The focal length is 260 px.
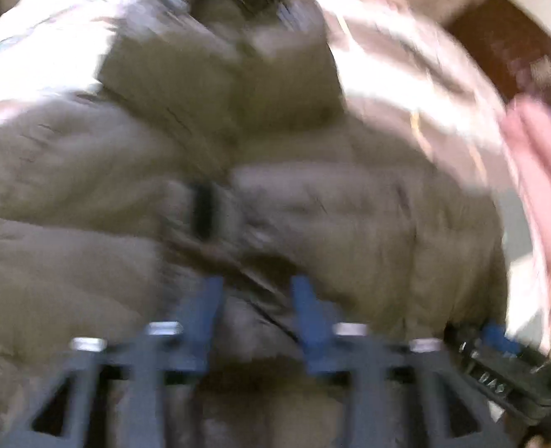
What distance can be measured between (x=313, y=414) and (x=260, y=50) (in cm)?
26.9

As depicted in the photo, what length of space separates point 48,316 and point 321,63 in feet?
0.96

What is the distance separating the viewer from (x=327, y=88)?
0.21 m

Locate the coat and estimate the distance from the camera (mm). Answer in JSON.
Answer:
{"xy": [61, 250], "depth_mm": 130}

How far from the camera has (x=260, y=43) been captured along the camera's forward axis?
0.16 meters

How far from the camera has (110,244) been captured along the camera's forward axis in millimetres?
147

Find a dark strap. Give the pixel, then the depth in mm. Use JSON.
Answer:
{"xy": [202, 211], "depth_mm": 175}

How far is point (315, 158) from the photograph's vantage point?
0.694ft

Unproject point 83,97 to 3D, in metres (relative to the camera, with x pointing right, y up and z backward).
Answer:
(-0.174, 0.116, -0.164)

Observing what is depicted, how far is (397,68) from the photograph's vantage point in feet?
1.23

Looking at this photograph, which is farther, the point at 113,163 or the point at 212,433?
the point at 113,163

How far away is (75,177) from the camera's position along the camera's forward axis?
141 mm

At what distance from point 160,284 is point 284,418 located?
0.13 meters

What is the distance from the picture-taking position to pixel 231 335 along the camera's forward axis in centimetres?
15.6

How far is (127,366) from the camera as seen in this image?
5.9cm

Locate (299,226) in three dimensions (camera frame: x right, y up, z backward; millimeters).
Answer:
(18, -2, -189)

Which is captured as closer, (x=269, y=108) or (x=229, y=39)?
(x=229, y=39)

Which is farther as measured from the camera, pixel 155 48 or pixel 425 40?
pixel 425 40

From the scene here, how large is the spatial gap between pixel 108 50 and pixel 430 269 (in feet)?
1.20
